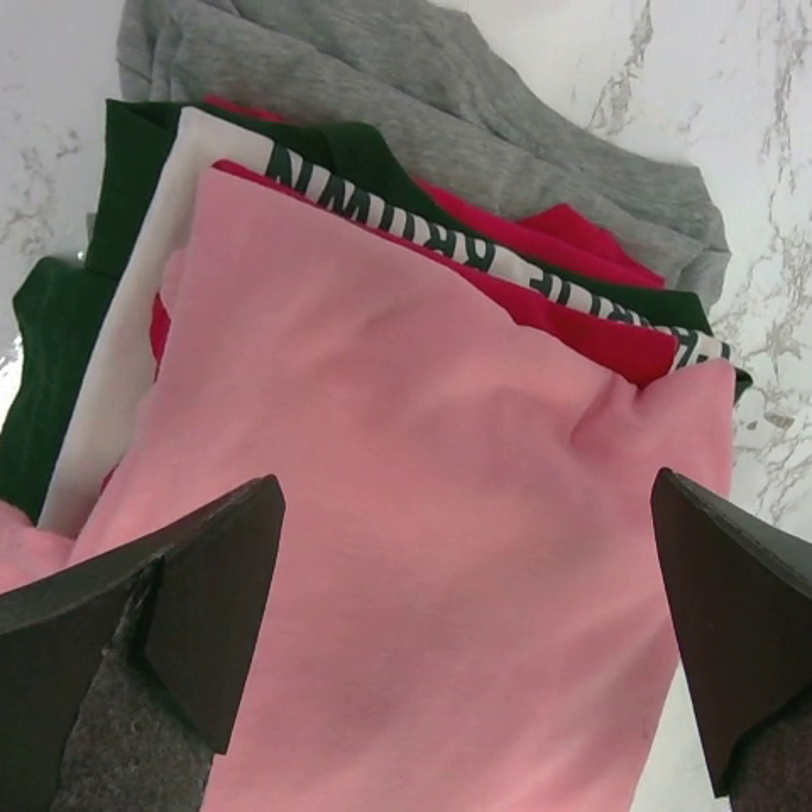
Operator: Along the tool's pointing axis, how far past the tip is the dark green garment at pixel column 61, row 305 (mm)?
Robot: 96 mm.
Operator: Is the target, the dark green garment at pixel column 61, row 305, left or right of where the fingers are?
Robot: Left.
